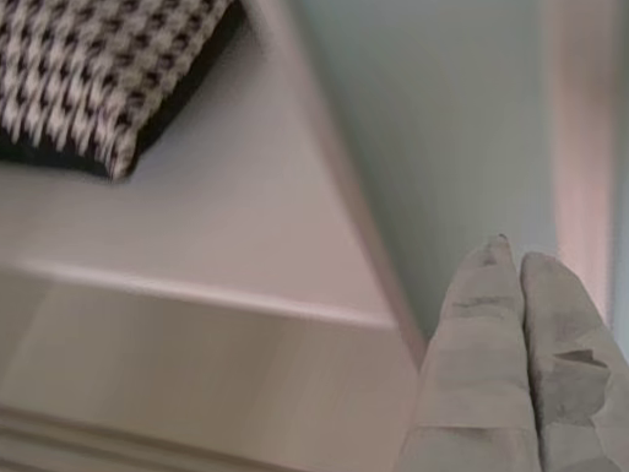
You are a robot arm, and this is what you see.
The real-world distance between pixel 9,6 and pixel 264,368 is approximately 0.58 meters.
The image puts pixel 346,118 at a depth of 0.26 meters.
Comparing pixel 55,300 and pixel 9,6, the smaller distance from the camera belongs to pixel 9,6.
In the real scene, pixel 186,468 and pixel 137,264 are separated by 0.49 meters, point to point.
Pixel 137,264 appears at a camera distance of 0.60 meters.
